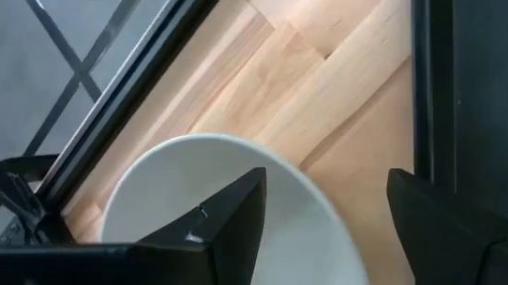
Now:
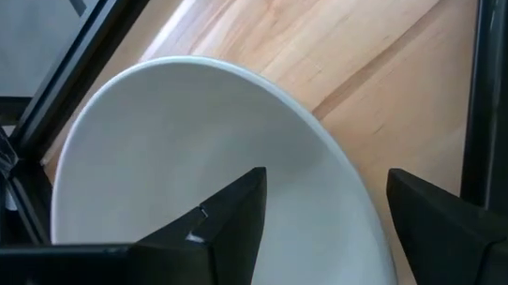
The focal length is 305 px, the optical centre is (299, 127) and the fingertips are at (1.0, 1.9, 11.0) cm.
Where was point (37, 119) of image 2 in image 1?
[59, 182]
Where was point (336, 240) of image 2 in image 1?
[326, 267]
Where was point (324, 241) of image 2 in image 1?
[316, 268]
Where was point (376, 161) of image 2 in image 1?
[353, 200]
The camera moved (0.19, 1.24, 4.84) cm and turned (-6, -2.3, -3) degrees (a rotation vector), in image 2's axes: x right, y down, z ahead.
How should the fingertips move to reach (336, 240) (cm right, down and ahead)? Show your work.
Match in image 1: (326, 267)
Lens distortion: small
Corrected for the turn = (326, 267) rotated by (6, 2.3, 3) degrees = (331, 232)
Disparity in y = 232 - 240 = -8 px, too small to triangulate
Depth by eye ≈ 16.3 cm
Right of the camera = (x - centre x) * depth / focal length = (336 - 299) * 16.3 / 305 = 2.0 cm
Down from the camera = (y - centre y) * depth / focal length = (240 - 127) * 16.3 / 305 = 6.0 cm
Offset = (right, down, depth) - fingertips = (2.0, 6.0, 16.3) - (1.0, 1.9, 11.0) = (1.0, 4.1, 5.3) cm
Between the fingers? no
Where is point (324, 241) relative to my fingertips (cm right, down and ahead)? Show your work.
Match in image 1: (316, 268)
Lens distortion: small
Corrected for the turn = (316, 268) rotated by (6, 2.3, 3) degrees = (321, 232)
Disparity in y = 232 - 241 = -9 px, too small to triangulate
Depth by eye ≈ 16.8 cm
Right of the camera = (x - centre x) * depth / focal length = (324 - 299) * 16.8 / 305 = 1.4 cm
Down from the camera = (y - centre y) * depth / focal length = (241 - 127) * 16.8 / 305 = 6.3 cm
Offset = (right, down, depth) - fingertips = (1.4, 6.3, 16.8) - (1.0, 1.9, 11.0) = (0.4, 4.4, 5.8) cm
Between the fingers? no
